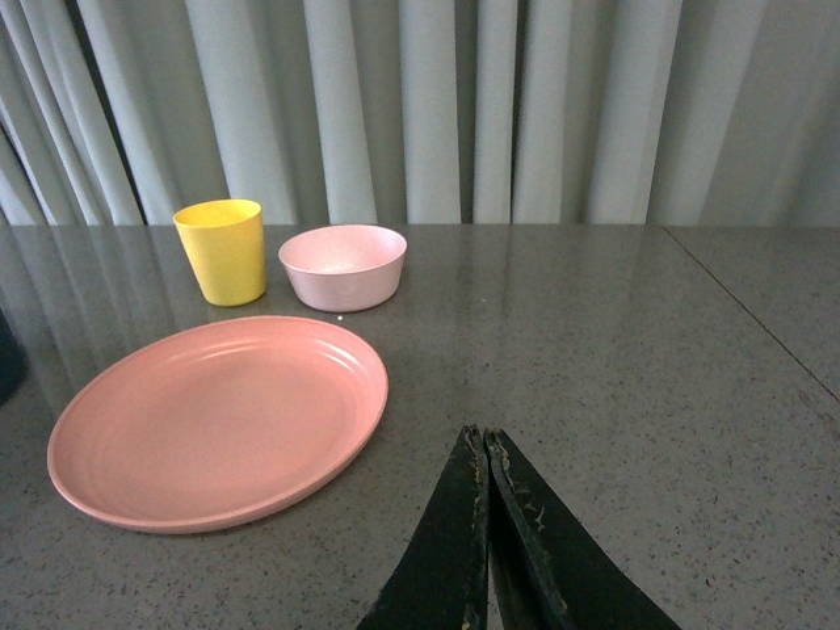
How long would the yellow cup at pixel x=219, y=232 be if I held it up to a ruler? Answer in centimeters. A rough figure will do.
10 centimeters
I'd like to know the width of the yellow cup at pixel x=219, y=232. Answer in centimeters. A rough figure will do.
6 centimeters
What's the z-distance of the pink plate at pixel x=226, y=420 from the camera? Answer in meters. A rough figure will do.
0.35 meters
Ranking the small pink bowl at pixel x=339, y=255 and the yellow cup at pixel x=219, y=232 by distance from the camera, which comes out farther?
the small pink bowl
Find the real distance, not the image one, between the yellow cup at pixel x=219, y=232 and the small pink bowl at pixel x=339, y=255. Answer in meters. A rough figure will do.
0.14 meters
